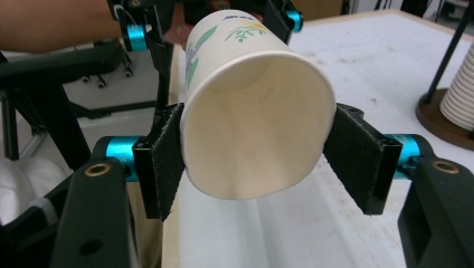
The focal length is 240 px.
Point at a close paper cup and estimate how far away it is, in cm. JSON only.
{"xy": [257, 118], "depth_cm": 13.4}
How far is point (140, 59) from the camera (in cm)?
225.2
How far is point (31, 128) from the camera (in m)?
1.439
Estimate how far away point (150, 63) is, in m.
2.165
